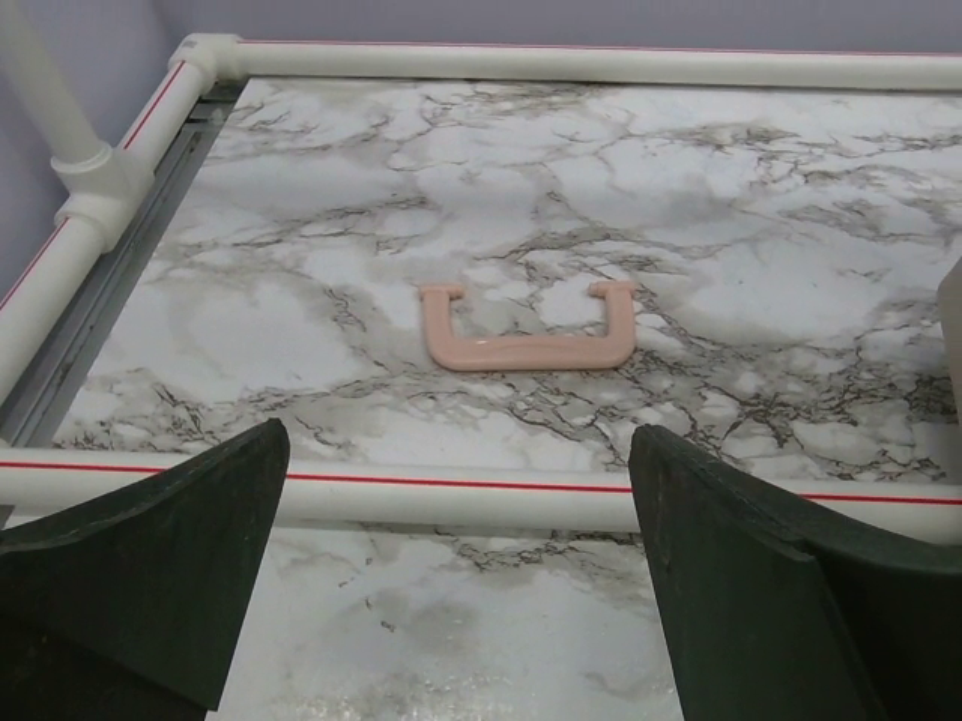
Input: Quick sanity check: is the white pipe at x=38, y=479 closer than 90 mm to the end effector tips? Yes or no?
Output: no
